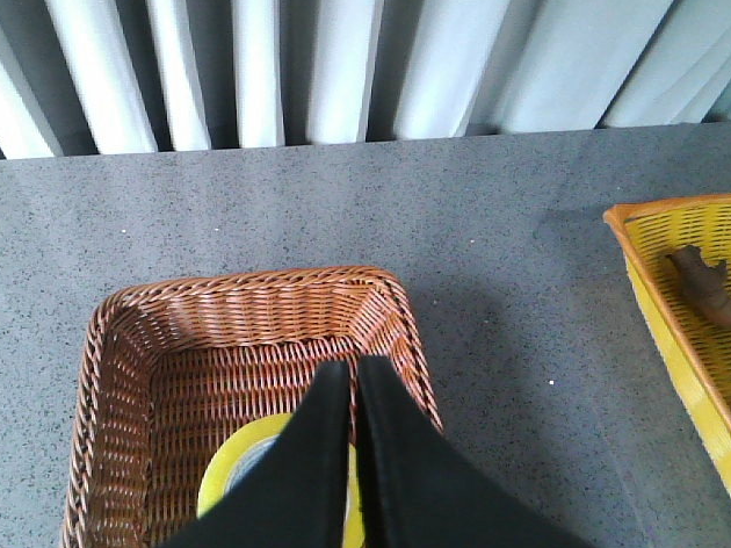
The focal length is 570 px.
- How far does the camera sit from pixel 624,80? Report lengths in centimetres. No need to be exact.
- Roughly 63 centimetres.
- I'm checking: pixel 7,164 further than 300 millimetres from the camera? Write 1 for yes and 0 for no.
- 1
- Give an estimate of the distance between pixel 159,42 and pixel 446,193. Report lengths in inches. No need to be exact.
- Somewhere around 13 inches.
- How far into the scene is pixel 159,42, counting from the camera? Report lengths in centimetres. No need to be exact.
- Depth: 50 centimetres.
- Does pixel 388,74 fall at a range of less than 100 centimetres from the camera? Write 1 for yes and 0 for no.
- 1
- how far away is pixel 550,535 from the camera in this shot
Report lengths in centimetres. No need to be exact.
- Depth: 6 centimetres.
